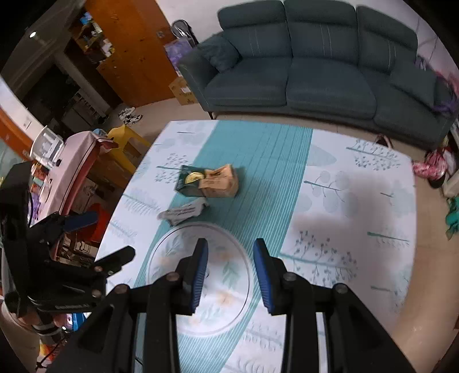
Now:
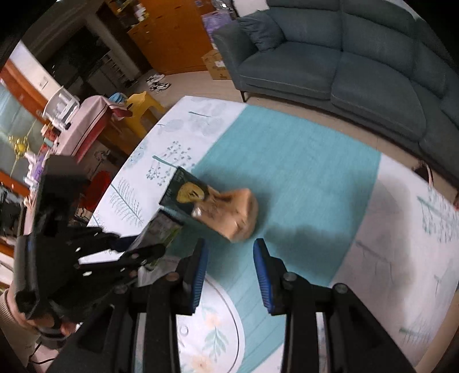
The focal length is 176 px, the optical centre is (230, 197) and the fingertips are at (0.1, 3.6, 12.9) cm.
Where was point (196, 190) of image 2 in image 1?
[198, 175]
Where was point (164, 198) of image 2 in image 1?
[178, 186]
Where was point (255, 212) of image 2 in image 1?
[236, 177]
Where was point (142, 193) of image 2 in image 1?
[154, 191]
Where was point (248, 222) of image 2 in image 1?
[234, 180]
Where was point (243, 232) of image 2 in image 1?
[232, 186]
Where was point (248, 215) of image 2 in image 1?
[233, 177]
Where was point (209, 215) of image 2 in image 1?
[210, 182]
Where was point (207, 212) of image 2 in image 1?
[208, 182]
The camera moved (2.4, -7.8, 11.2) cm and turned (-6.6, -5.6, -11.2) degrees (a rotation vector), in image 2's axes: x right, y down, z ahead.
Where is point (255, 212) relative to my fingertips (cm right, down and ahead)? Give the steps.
In image 1: (236, 177)
Lens distortion: small
With the camera's turn undone = (236, 177) rotated by (6.6, 5.6, 11.2) degrees = (259, 159)
Parallax in y = 159 - 212 = -53 px
Pixels from centre = 159 - 197 = -38 px
Depth = (focal length * move down - pixels from centre * move ahead) / parallax = (176 * (-7.8) - (-38) * 11.2) / (-53) = (-1372.8 - (-425.6)) / (-53) = -947.2 / (-53) = 17.9 cm
Right of the camera = (x - centre x) * depth / focal length = (255 - 230) * 17.9 / 176 = 2.5 cm
Down from the camera = (y - centre y) * depth / focal length = (212 - 197) * 17.9 / 176 = 1.5 cm
From the fingertips = (right, down, depth) - fingertips = (2.5, 1.5, 17.9) - (0.1, 3.6, 12.9) = (2.4, -2.1, 5.0) cm
Between the fingers? no
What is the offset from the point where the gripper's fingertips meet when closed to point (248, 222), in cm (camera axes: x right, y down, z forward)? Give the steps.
In image 1: (234, 180)
Lens distortion: small
With the camera's turn undone = (234, 180) rotated by (6.6, 5.6, 11.2) degrees = (257, 162)
Parallax in y = 162 - 222 = -60 px
Pixels from centre = 162 - 197 = -35 px
Depth = (focal length * move down - pixels from centre * move ahead) / parallax = (176 * (-7.8) - (-35) * 11.2) / (-60) = (-1372.8 - (-392)) / (-60) = -980.8 / (-60) = 16.3 cm
Right of the camera = (x - centre x) * depth / focal length = (248 - 230) * 16.3 / 176 = 1.7 cm
Down from the camera = (y - centre y) * depth / focal length = (222 - 197) * 16.3 / 176 = 2.3 cm
From the fingertips = (right, down, depth) - fingertips = (1.7, 2.3, 16.3) - (0.1, 3.6, 12.9) = (1.6, -1.3, 3.4) cm
Between the fingers? no
